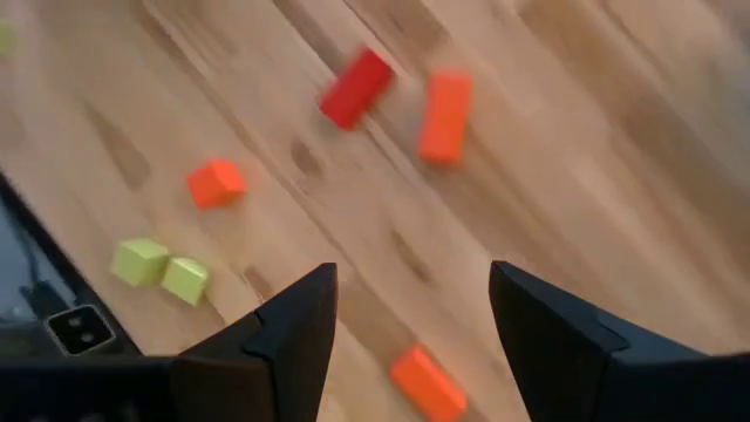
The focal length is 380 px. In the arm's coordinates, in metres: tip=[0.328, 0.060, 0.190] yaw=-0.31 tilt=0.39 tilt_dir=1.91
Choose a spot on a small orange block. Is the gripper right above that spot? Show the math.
Small orange block: pixel (424, 383)
Going straight down, the gripper lands at: (456, 221)
Gap right in the picture ≈ -0.022 m
Gap up in the picture ≈ -0.130 m
Picture right, in the arm's axes = (cos(yaw), sin(yaw)) = (cos(-0.31), sin(-0.31)) = (0.952, -0.305)
Picture up, in the arm's axes = (-sin(yaw), cos(yaw)) = (0.305, 0.952)
Move = gap right × picture right + gap up × picture up = -0.022 × (0.952, -0.305) + (-0.130) × (0.305, 0.952) = (-0.061, -0.117) m
New position = tip + move = (0.328, 0.060) + (-0.061, -0.117) = (0.267, -0.057) m
Length of the move = √((-0.061)² + (-0.117)²) = 0.132 m
Lined up (within 0.02 m)? 0.132 ≥ 0.02, so no
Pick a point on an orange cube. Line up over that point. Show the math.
Orange cube: pixel (217, 184)
Going straight down, the gripper lands at: (456, 221)
Gap right in the picture ≈ -0.191 m
Gap up in the picture ≈ 0.029 m
Picture right, in the arm's axes = (cos(yaw), sin(yaw)) = (cos(-0.31), sin(-0.31)) = (0.952, -0.305)
Picture up, in the arm's axes = (-sin(yaw), cos(yaw)) = (0.305, 0.952)
Move = gap right × picture right + gap up × picture up = -0.191 × (0.952, -0.305) + 0.029 × (0.305, 0.952) = (-0.173, 0.086) m
New position = tip + move = (0.328, 0.060) + (-0.173, 0.086) = (0.155, 0.146) m
Length of the move = √((-0.173)² + 0.086²) = 0.193 m
Lined up before the move (within 0.02 m)? 0.193 ≥ 0.02, so no
